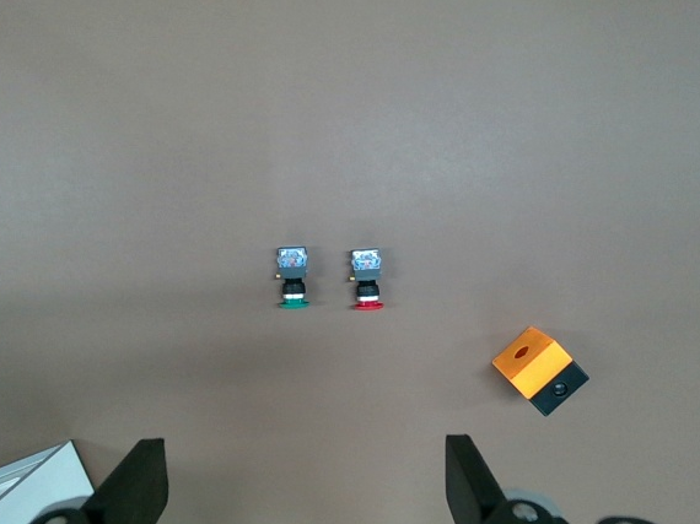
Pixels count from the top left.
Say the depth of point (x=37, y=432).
~0.65 metres

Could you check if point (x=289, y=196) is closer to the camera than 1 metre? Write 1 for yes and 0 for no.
1

